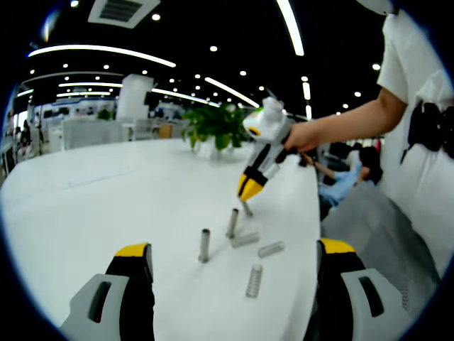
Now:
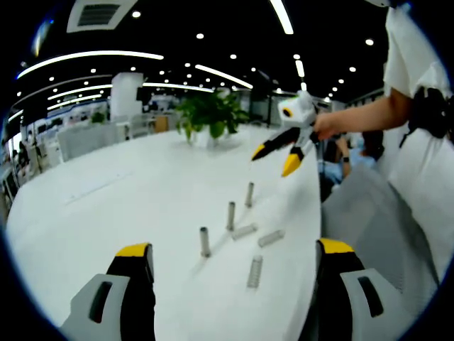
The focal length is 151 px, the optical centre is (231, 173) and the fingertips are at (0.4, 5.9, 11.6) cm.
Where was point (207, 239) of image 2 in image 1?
[208, 243]
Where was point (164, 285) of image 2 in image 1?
[163, 286]
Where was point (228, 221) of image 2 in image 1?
[229, 227]
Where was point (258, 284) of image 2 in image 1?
[257, 294]
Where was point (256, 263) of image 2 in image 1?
[255, 273]
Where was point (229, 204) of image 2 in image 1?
[232, 211]
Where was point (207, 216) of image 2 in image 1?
[206, 221]
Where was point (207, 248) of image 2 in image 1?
[206, 252]
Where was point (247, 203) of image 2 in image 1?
[249, 213]
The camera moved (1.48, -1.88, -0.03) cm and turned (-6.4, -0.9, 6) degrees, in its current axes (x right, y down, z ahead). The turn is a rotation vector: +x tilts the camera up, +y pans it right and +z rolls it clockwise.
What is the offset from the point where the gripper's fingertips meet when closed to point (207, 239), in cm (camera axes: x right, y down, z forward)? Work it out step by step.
In image 1: (208, 243)
Lens distortion: small
Without the rotation = (208, 243) rotated by (6.4, 0.9, -6) degrees = (218, 225)
Disparity in y = 225 - 239 = -14 px
Pixels from centre = 225 - 173 = 52 px
Depth = (focal length * move down - pixels from centre * move ahead) / disparity = (151 * (-1.88) - 52 * (-0.03)) / (-14) = (-283.88 - (-1.56)) / (-14) = -282.32 / (-14) = 20.2 cm
Right of the camera ~ -3.5 cm
Down from the camera ~ 9.5 cm
Offset = (right, down, depth) - fingertips = (-3.5, 9.5, 20.2) - (0.4, 5.9, 11.6) = (-3.9, 3.6, 8.6) cm
Between the fingers? no
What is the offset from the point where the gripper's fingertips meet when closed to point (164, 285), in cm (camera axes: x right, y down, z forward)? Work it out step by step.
In image 1: (163, 286)
Lens distortion: large, but it has little effect on this depth
Without the rotation = (163, 286) rotated by (6.4, 0.9, -6) degrees = (181, 267)
Disparity in y = 267 - 285 = -18 px
Pixels from centre = 267 - 173 = 94 px
Depth = (focal length * move down - pixels from centre * move ahead) / disparity = (151 * (-1.88) - 94 * (-0.03)) / (-18) = (-283.88 - (-2.82)) / (-18) = -281.06 / (-18) = 15.6 cm
Right of the camera ~ -9.6 cm
Down from the camera ~ 16.1 cm
Offset = (right, down, depth) - fingertips = (-9.6, 16.1, 15.6) - (0.4, 5.9, 11.6) = (-10.0, 10.2, 4.0) cm
Between the fingers? no
